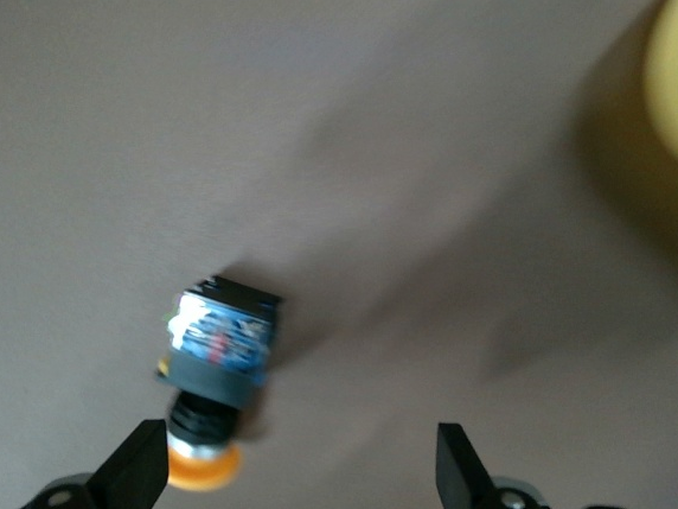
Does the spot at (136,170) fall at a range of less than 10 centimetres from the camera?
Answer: nope
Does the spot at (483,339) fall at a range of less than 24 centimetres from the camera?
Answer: yep
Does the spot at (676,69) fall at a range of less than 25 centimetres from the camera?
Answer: yep
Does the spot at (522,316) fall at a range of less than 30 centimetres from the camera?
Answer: yep
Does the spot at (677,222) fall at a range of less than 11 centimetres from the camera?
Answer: nope
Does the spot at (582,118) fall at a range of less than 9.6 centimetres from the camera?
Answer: nope
